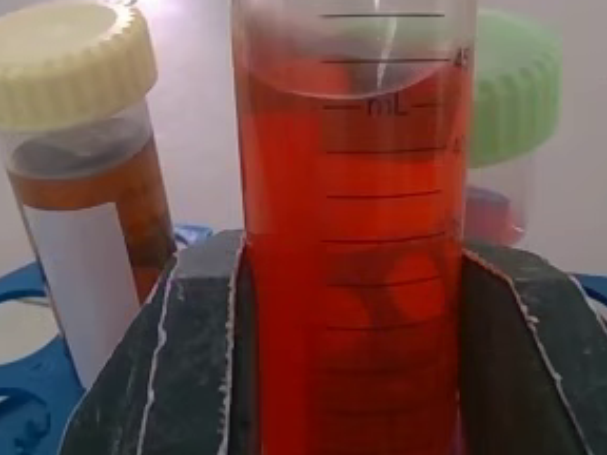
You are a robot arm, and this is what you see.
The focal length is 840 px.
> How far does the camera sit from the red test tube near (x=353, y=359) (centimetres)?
8.7 centimetres.
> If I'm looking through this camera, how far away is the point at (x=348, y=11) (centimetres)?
7.7 centimetres.
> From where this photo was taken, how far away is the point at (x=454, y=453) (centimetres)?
9.8 centimetres.
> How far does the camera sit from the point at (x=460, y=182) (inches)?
3.4 inches.
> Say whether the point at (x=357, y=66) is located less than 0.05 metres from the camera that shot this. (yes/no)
No.
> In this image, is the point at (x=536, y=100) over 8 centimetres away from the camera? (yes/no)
Yes.
